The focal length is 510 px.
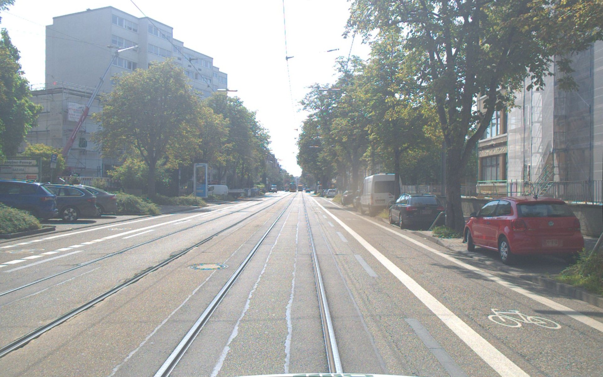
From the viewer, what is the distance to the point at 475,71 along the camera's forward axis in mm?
14932

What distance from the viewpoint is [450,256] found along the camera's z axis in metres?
12.3

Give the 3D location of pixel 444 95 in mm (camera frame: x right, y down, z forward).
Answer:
(4503, -2807, 16558)

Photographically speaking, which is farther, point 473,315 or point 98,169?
point 98,169

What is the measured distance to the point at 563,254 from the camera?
35.6ft

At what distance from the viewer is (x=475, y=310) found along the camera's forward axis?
654 cm

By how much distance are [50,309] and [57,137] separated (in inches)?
2206

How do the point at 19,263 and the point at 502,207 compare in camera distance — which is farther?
the point at 502,207

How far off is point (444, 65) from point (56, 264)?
11.7 metres

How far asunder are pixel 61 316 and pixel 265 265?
4435 millimetres

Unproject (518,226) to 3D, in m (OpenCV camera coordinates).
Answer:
(4.61, 0.85, 11.04)

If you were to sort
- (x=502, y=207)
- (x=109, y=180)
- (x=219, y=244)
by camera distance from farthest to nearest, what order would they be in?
(x=109, y=180) > (x=219, y=244) > (x=502, y=207)

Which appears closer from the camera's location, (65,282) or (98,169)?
(65,282)

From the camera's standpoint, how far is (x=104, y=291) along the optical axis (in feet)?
24.4

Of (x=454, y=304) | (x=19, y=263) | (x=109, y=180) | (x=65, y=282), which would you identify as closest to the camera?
(x=454, y=304)

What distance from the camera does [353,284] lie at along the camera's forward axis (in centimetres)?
800

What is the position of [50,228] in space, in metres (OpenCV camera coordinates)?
(-9.36, 1.49, 18.53)

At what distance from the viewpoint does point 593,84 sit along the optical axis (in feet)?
95.4

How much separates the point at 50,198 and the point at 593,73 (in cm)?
2870

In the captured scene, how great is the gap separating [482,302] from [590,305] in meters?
1.57

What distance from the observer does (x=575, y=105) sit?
30.8 m

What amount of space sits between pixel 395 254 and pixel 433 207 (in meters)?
9.23

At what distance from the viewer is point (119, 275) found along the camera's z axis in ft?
28.6
